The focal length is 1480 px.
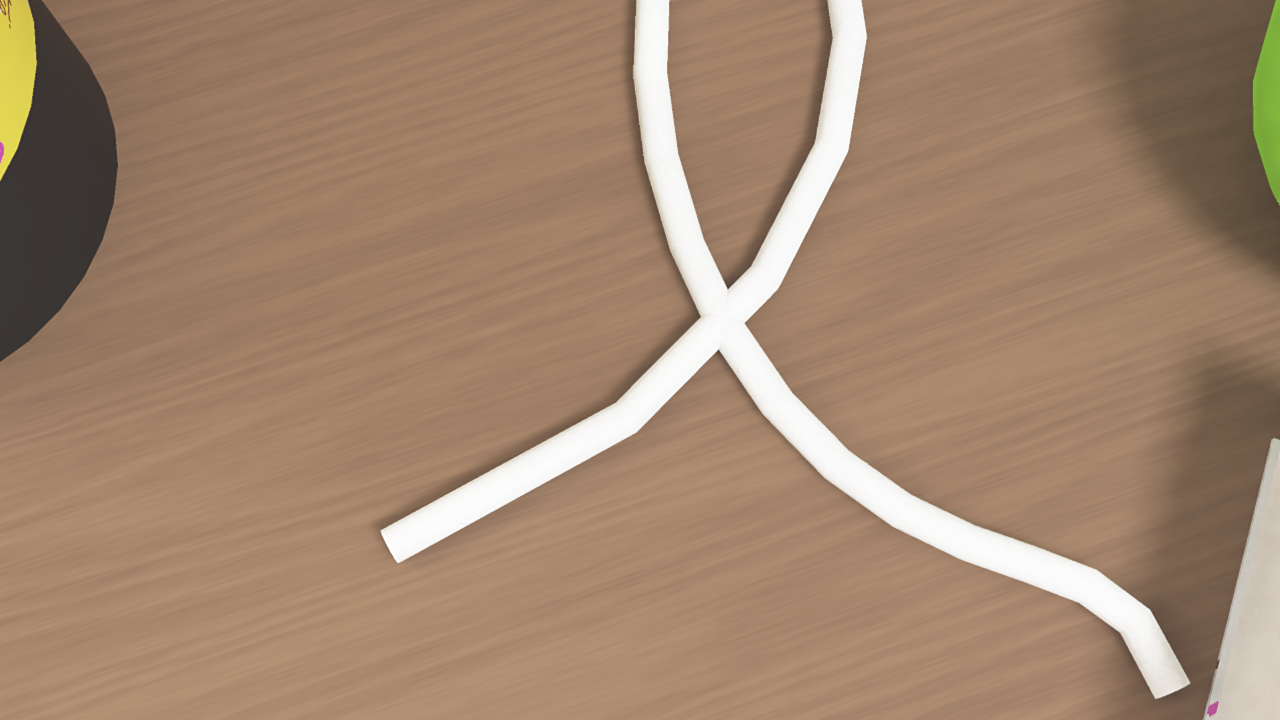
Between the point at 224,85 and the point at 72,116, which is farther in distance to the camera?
the point at 224,85

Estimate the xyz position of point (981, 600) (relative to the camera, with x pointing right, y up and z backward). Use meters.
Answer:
(0.059, -0.042, -0.257)

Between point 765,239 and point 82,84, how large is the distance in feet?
0.416

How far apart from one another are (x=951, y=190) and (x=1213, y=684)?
0.326 ft

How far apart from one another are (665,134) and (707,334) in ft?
0.131

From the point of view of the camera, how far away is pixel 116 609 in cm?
25.6

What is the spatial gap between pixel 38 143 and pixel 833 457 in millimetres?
144

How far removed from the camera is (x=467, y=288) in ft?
0.897

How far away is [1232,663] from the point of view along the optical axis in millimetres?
251

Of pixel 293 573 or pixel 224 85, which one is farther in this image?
pixel 224 85

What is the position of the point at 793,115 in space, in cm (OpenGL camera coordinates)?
(2.9, 4.7, -28.4)

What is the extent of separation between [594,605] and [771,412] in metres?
0.046

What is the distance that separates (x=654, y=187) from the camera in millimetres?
275

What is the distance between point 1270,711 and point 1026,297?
0.275 ft

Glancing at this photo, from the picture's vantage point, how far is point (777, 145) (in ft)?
0.925

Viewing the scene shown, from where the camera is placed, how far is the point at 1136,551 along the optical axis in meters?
0.259

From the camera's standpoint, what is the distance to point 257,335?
0.889 feet

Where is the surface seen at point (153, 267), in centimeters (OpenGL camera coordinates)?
(-9.0, 1.7, -27.5)

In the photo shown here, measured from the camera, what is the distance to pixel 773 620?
256mm

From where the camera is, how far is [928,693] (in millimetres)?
252
